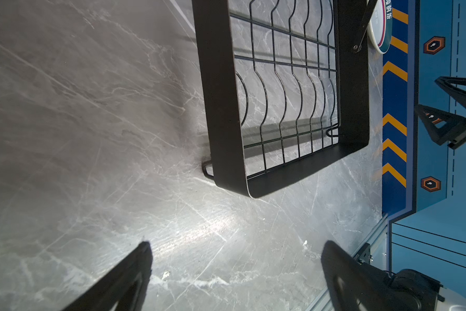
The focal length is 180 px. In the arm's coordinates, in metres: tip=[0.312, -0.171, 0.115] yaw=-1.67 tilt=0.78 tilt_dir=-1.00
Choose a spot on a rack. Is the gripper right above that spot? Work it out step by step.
Rack: at (285, 73)
Going straight down, the gripper lands at: (177, 204)
Error right in the picture ≈ 0.161 m
Error up in the picture ≈ 0.158 m
Picture right, in the arm's axes = (cos(yaw), sin(yaw)) = (cos(-1.67), sin(-1.67)) = (-0.099, -0.995)
Picture up, in the arm's axes = (-sin(yaw), cos(yaw)) = (0.995, -0.099)
Move = error right · picture right + error up · picture up = 0.161 · (-0.099, -0.995) + 0.158 · (0.995, -0.099) = (0.141, -0.176) m
New position = tip + move = (0.312, -0.171) + (0.141, -0.176) = (0.453, -0.347) m
Distance to move = √(0.141² + (-0.176)²) = 0.226 m
Lined up (within 0.02 m)? 0.226 ≥ 0.02, so no
